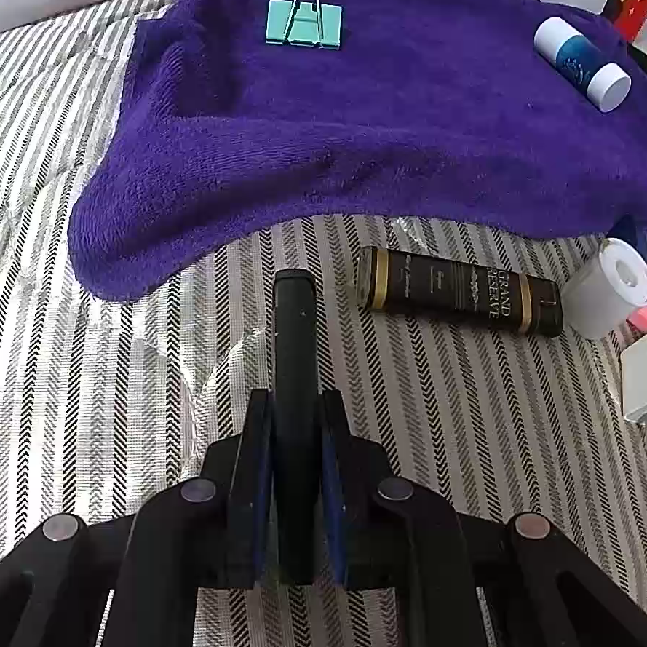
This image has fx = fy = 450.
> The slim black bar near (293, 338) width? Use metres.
0.011 metres
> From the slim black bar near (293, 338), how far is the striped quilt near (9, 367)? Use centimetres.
9.4 centimetres
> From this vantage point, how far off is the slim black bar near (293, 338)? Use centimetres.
11.1 centimetres
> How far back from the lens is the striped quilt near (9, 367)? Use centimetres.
12.3 centimetres
